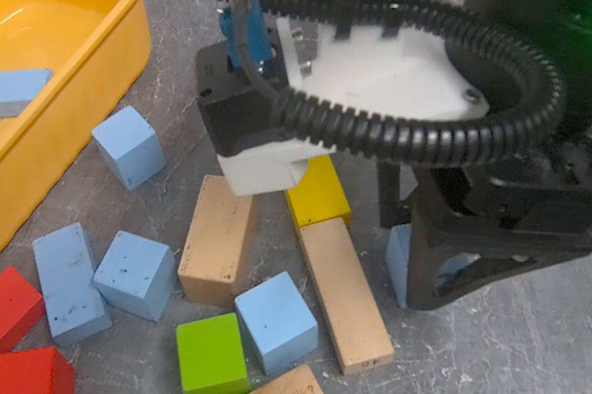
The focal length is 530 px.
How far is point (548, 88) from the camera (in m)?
0.132
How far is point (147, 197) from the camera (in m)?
0.326
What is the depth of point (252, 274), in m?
0.291
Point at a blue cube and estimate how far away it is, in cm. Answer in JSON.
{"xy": [138, 270], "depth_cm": 26.5}
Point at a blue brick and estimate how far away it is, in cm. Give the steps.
Pixel: (127, 143)
Edges: (109, 117), (151, 176)
Apparent span = sqrt((151 - 109)^2 + (176 - 117)^2) = 72 px
Real span ≈ 4.2 cm
Depth = focal length * real span / apparent span = 530 * 4.2 / 72 = 30.9 cm
